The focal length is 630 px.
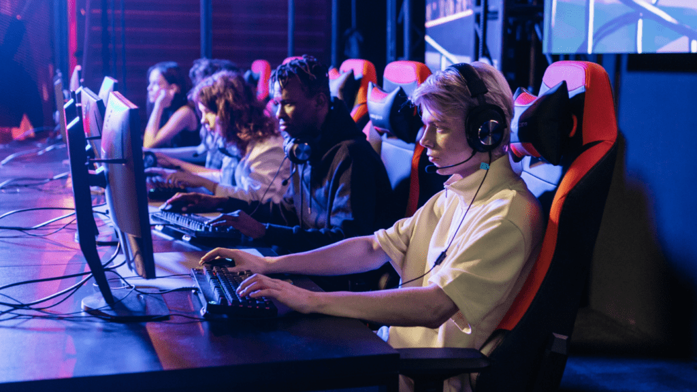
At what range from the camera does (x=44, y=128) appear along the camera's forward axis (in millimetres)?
4941

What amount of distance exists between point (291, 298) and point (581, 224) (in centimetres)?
50

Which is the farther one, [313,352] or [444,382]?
[444,382]

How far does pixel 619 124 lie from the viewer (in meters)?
2.54

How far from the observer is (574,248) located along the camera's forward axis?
1.05 meters

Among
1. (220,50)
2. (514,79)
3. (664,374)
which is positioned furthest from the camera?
(220,50)

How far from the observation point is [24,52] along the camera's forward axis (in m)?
4.82

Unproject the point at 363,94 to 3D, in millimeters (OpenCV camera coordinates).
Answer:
(68, -449, 2803)

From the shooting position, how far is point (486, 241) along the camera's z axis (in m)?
1.04

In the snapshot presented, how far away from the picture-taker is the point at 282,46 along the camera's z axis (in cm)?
710

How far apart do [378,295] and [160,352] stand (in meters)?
0.36

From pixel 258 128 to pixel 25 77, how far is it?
3.16 m

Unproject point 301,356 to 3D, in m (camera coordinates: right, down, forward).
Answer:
(-0.06, 0.22, 0.87)

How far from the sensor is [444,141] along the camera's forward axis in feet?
3.84

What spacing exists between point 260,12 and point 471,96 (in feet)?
20.6

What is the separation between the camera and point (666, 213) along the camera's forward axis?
2.28 m

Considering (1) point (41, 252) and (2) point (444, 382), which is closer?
(2) point (444, 382)

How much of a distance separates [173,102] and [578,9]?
247 centimetres

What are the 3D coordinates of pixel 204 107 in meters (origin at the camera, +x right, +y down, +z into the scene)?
(-0.61, -0.38, 2.67)

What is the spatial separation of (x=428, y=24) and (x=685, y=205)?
2.81 metres

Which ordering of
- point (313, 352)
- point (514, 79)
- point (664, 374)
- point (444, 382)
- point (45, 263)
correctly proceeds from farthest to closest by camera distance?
point (514, 79)
point (664, 374)
point (45, 263)
point (444, 382)
point (313, 352)

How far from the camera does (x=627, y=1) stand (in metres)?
2.23

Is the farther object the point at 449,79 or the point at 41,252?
the point at 41,252
